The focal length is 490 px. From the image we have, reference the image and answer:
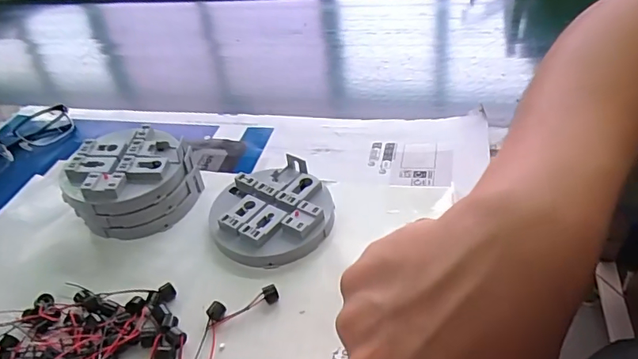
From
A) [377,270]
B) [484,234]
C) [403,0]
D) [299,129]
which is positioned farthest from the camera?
[403,0]

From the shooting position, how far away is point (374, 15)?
762 millimetres

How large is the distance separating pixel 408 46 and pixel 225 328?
471 millimetres

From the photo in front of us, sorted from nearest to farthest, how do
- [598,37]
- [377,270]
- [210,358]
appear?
[377,270], [598,37], [210,358]

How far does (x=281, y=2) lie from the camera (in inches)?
34.84

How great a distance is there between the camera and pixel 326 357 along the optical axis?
317 mm

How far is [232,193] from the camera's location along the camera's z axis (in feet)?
1.45

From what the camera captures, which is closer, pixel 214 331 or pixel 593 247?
pixel 593 247

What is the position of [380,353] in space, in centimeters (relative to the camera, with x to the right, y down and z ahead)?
(2.4, 6.9, 19.2)

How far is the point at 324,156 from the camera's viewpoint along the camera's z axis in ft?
1.57

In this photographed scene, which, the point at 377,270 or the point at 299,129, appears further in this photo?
the point at 299,129

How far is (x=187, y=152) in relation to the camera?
440 mm

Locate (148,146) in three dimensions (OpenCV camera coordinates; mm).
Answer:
(-153, -29, 435)

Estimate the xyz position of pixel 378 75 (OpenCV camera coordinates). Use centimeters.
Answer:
(8.7, -15.1, 70.6)

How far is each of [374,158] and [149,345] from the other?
25.6 centimetres

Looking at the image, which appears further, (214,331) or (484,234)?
(214,331)

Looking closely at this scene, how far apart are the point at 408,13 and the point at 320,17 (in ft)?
0.51

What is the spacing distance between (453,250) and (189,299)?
0.23 m

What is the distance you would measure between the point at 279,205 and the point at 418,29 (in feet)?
1.36

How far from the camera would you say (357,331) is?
20.2 centimetres

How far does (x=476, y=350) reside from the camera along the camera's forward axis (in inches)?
7.18

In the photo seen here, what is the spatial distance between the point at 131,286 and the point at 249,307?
10.0 cm

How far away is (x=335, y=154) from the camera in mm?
481
